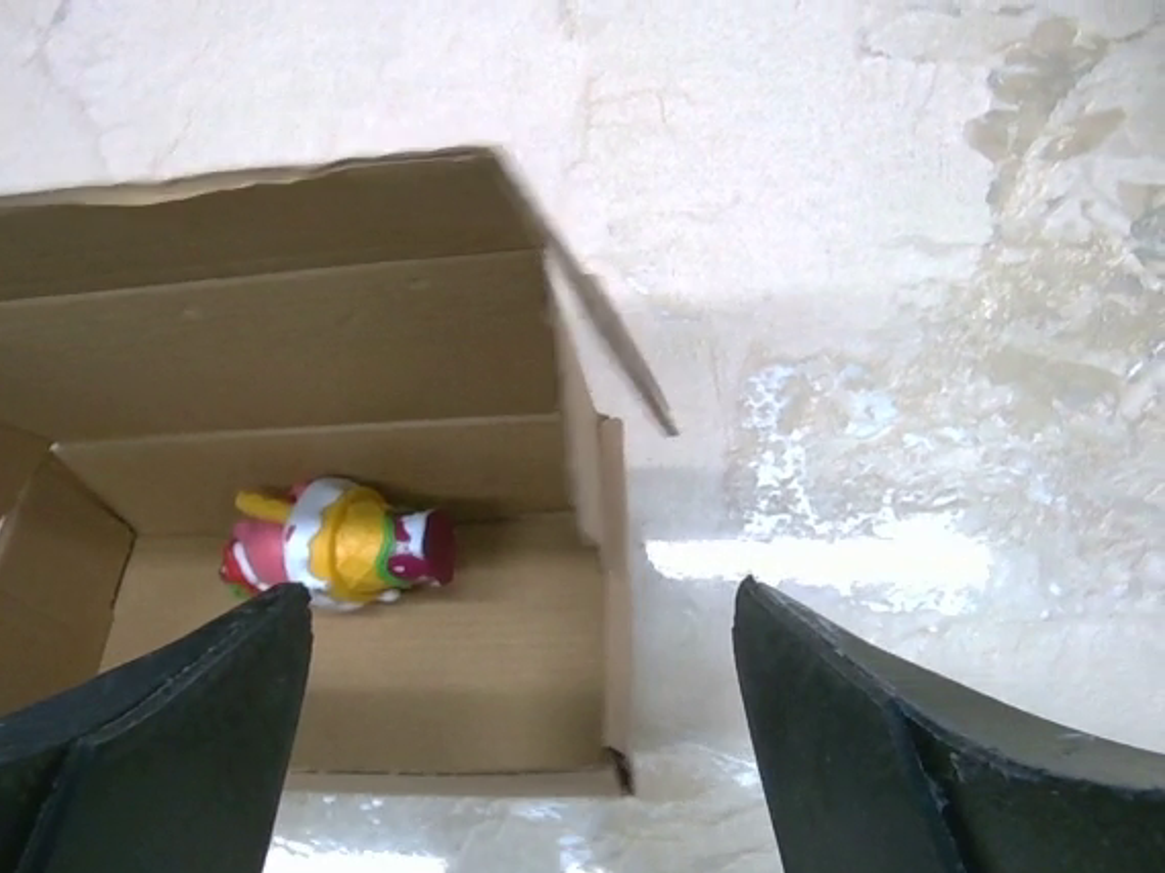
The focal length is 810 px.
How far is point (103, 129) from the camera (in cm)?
32.9
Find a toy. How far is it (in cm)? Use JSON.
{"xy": [336, 540], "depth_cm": 22.7}
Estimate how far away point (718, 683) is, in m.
0.248
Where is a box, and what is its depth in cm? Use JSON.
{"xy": [123, 356], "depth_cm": 18.5}
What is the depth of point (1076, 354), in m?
0.249
